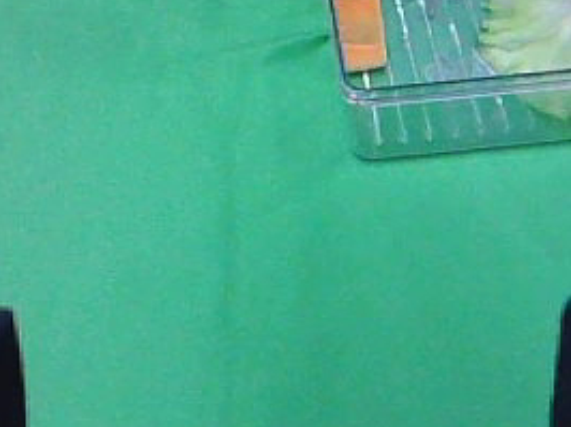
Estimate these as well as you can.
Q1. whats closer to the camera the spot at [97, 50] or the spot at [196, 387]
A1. spot at [196, 387]

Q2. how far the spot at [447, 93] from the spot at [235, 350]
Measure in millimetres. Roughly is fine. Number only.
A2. 126

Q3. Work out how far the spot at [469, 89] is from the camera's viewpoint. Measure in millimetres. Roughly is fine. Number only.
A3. 403

